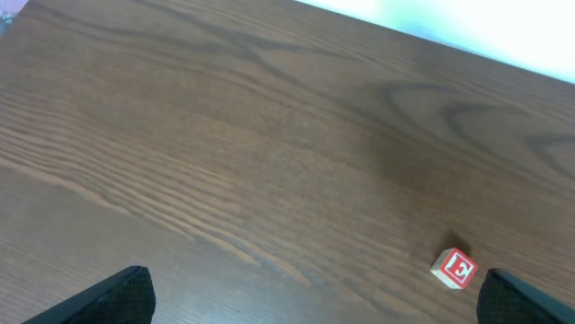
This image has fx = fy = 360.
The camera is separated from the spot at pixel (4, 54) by 50cm.
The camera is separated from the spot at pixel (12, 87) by 48cm.
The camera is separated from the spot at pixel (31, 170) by 45cm.
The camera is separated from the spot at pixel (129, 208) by 42cm.
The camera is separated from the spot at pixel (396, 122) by 44cm.
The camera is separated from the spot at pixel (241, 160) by 43cm.
